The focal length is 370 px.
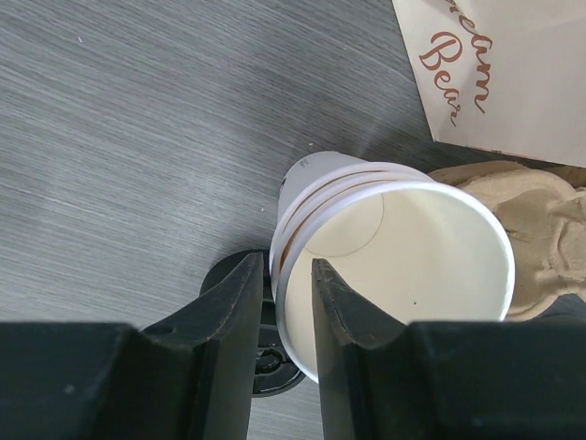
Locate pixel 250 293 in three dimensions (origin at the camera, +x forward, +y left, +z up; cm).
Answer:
(10.8, 1.2, -2.2)

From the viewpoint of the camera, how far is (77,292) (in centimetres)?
27.1

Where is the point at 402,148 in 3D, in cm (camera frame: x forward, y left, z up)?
(26.4, -7.9, 5.2)

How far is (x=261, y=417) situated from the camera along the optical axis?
0.335 m

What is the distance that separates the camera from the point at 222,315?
84 mm

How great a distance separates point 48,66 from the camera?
220 millimetres

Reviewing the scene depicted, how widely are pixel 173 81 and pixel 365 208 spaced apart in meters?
0.146

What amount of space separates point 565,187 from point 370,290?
0.130 metres

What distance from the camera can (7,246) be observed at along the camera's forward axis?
0.253 m

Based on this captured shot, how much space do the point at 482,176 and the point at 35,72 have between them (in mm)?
272

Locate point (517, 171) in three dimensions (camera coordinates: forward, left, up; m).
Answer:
(0.208, -0.128, 0.027)

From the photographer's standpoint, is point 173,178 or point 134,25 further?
point 173,178

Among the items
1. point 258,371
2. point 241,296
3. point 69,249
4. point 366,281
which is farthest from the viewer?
point 69,249

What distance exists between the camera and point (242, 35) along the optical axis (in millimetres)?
227

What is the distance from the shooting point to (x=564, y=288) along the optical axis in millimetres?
234

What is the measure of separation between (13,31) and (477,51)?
265 millimetres

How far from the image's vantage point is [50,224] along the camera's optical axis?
25.2 cm

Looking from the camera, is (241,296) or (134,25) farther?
(134,25)

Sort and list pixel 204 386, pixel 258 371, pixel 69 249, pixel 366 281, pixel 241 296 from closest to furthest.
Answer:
pixel 204 386 < pixel 241 296 < pixel 366 281 < pixel 258 371 < pixel 69 249

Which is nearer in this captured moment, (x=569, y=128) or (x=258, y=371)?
(x=569, y=128)

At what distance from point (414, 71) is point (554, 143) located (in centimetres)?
11.8

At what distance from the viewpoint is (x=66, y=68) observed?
0.726ft

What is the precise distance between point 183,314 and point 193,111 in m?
0.183
